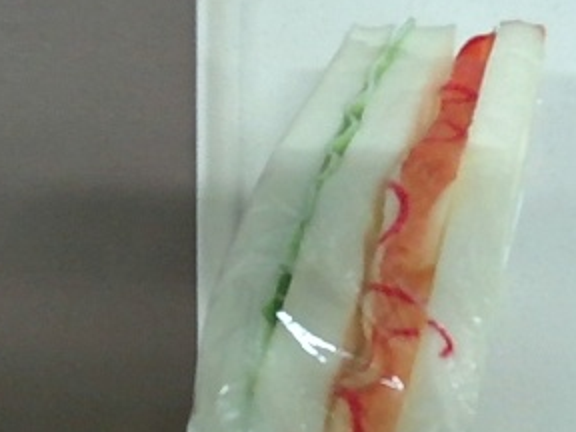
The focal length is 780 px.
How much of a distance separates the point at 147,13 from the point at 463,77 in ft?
0.453

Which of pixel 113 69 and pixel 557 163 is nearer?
pixel 557 163

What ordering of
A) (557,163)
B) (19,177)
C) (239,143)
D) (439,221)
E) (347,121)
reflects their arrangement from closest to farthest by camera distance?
1. (439,221)
2. (347,121)
3. (557,163)
4. (239,143)
5. (19,177)

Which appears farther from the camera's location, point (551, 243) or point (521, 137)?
point (551, 243)

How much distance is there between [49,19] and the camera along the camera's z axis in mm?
273

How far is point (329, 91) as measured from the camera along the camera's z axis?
0.167 meters

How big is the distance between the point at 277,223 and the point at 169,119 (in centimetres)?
13.6

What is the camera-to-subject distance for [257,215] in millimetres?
146

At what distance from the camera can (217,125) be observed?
0.859ft

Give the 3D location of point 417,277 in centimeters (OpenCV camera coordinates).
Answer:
(2.2, 1.0, 12.9)

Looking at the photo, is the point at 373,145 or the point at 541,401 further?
the point at 541,401

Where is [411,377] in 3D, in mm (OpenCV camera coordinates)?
(19, 25, 120)

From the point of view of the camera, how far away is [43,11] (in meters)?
0.273

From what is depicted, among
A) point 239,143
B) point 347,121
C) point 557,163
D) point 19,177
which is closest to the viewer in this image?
point 347,121

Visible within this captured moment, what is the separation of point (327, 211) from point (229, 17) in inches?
5.33

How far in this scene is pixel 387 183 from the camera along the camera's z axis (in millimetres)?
141

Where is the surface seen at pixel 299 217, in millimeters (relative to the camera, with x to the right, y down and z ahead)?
(2, 0, 140)

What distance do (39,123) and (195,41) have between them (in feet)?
0.200

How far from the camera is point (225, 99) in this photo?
261mm

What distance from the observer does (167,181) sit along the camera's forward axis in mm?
272

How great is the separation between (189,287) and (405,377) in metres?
0.164

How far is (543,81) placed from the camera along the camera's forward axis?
0.238 metres

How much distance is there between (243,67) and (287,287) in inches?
5.58
